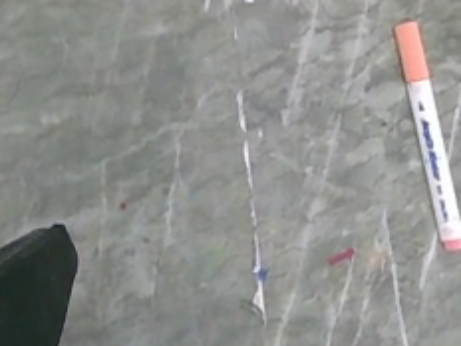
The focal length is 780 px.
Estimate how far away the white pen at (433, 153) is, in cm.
41.4
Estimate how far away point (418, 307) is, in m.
0.409
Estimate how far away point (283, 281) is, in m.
0.360
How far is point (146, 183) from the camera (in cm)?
32.1
